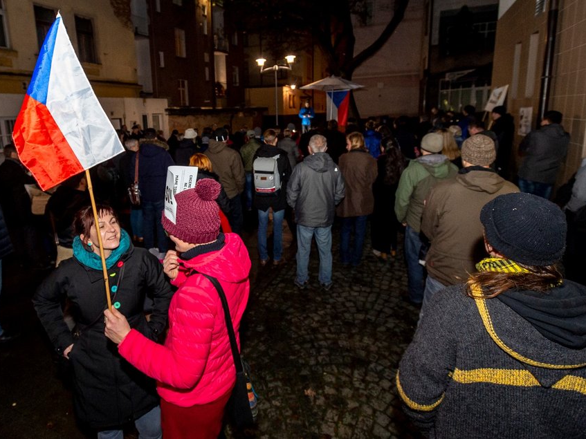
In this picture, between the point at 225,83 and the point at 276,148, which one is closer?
the point at 276,148

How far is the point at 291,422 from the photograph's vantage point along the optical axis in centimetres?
364

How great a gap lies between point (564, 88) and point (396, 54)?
22.2 metres

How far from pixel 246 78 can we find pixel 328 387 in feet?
138

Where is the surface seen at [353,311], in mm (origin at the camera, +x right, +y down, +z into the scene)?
(795, 1219, 5548)

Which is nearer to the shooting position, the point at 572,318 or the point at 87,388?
the point at 572,318

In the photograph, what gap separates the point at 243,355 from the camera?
4615 millimetres

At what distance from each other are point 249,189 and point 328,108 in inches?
210

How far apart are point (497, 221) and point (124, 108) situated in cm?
2207

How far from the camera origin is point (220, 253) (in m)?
2.25

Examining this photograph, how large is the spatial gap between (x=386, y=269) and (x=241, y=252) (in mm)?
4917

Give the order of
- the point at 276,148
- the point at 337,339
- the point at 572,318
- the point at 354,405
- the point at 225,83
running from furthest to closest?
the point at 225,83 → the point at 276,148 → the point at 337,339 → the point at 354,405 → the point at 572,318

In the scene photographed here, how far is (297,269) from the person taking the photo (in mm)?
6276

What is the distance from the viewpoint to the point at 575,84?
7.33 metres

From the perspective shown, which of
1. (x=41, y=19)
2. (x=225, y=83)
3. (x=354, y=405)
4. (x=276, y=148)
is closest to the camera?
(x=354, y=405)

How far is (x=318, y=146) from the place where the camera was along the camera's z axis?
19.4ft

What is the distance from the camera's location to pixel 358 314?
546 cm

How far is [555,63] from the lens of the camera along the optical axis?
27.5ft

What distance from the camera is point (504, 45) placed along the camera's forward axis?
12815 millimetres

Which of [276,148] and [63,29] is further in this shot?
[276,148]

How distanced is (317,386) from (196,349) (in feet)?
7.79

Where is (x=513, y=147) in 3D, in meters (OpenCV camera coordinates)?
(6.03, -1.97, 11.57)

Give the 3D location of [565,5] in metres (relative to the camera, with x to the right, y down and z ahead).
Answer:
(5.12, -4.03, 7.95)
